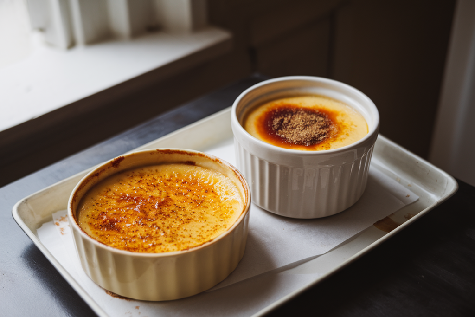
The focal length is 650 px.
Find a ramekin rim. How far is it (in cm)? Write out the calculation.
Position in the image: (167, 253)
Edges: (70, 222), (250, 199)
Apparent size = √((250 - 70)² + (222 - 199)²) = 181 px
Real size ≈ 9.8 cm
Distance = focal length × real size / apparent size = 650 × 9.8 / 181 = 35.2 cm
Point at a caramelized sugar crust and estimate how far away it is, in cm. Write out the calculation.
Position in the image: (160, 207)
Edges: (77, 216), (242, 200)
Apparent size = √((242 - 77)² + (216 - 200)²) = 166 px
Real size ≈ 9.9 cm
Distance = focal length × real size / apparent size = 650 × 9.9 / 166 = 38.8 cm
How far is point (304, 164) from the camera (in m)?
0.391
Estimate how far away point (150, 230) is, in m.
0.368
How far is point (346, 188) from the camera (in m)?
0.411
